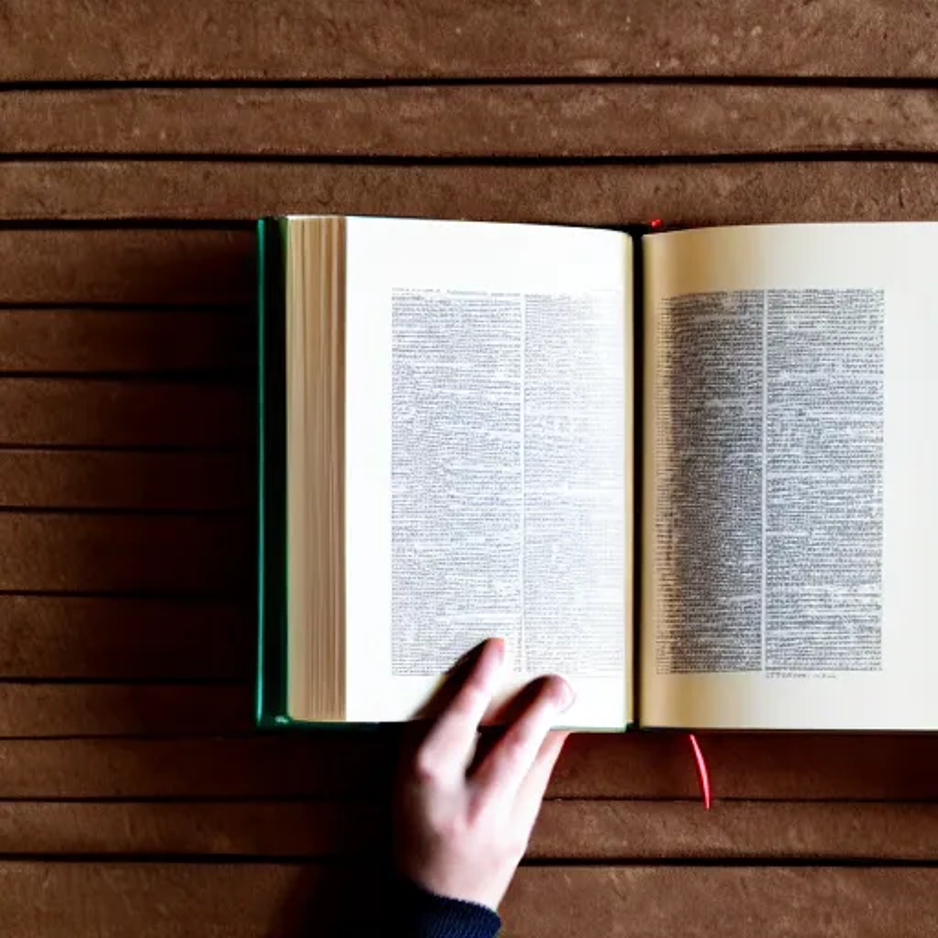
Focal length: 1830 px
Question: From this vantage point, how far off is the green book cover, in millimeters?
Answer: Roughly 774 mm.

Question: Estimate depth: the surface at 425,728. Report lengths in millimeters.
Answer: I'd say 766 mm.

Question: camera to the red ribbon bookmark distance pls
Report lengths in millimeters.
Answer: I'd say 792 mm.

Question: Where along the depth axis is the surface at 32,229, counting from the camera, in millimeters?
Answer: 801 mm, roughly.

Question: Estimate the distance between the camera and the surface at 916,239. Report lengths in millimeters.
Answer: About 757 mm.

